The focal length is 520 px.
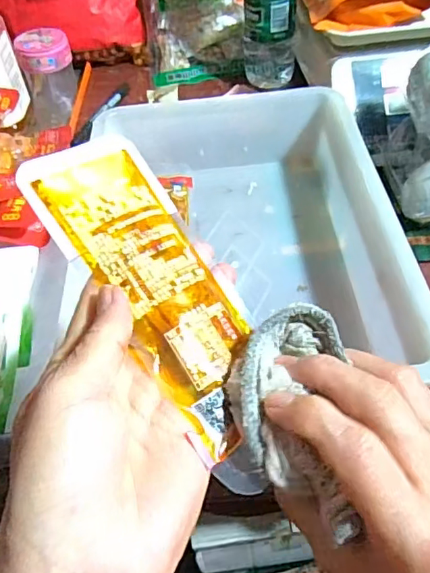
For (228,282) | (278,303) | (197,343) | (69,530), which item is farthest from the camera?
(278,303)

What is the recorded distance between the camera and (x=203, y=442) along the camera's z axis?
0.216m

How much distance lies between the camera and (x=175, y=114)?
0.538m

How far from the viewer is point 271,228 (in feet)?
1.649

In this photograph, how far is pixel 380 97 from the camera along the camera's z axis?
54.0 centimetres

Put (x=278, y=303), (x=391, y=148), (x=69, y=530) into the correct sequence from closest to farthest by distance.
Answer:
1. (x=69, y=530)
2. (x=278, y=303)
3. (x=391, y=148)

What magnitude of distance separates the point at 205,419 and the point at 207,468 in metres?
0.019

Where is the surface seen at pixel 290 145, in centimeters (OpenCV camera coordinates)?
(8.1, -15.1, 55.0)

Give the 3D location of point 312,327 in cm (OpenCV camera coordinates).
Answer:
(4.4, 1.8, 23.8)

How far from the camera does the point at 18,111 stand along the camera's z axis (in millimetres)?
614

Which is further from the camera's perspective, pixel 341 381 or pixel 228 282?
pixel 228 282

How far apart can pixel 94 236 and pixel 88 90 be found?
557mm

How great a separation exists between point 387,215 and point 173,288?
0.738ft

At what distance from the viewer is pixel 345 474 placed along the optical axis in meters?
0.185

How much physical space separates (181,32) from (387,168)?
37.7cm

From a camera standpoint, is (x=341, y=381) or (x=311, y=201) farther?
(x=311, y=201)

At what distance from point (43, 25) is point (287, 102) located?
38.2 cm

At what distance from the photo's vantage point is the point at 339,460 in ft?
0.610

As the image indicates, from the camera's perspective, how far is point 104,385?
19.7cm

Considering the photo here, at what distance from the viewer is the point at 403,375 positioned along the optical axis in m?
0.217

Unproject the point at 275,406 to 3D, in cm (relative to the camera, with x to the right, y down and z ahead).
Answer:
(2.4, 4.6, 20.8)

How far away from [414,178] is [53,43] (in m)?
0.473
